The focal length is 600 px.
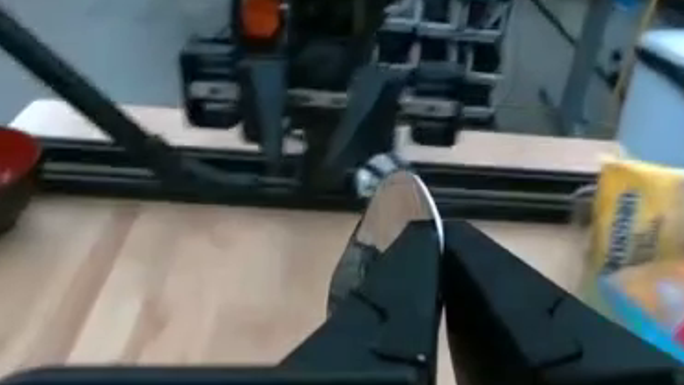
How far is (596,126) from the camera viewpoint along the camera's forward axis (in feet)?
8.23

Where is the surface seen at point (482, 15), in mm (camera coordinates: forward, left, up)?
(2112, -516, 651)

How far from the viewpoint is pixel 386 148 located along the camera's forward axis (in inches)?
14.80

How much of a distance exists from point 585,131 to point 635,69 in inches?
20.92

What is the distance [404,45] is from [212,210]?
1734mm

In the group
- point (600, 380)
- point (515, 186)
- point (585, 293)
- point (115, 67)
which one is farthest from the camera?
point (115, 67)

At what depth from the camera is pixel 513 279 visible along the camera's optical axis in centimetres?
7.8

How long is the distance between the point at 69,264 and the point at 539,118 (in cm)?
233.5

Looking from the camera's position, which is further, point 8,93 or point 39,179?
point 8,93

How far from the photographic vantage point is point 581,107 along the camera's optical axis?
100.59 inches

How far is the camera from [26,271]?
0.50m

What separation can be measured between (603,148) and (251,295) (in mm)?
476

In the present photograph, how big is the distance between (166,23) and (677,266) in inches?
116.46

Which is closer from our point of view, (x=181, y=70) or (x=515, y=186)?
(x=181, y=70)

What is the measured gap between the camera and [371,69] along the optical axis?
1.162 feet

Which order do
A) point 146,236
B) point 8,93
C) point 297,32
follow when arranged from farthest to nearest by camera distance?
point 8,93 > point 146,236 > point 297,32

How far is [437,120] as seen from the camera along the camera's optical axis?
0.39m

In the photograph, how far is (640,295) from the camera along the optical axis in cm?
38.6

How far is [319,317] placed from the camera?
0.48m

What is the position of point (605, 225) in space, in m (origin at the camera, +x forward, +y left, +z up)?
(0.462, -0.209, -0.026)

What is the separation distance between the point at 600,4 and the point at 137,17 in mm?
2222

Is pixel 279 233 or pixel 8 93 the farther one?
pixel 8 93

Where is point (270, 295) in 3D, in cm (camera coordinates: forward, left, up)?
(49.4, 5.7, -8.2)
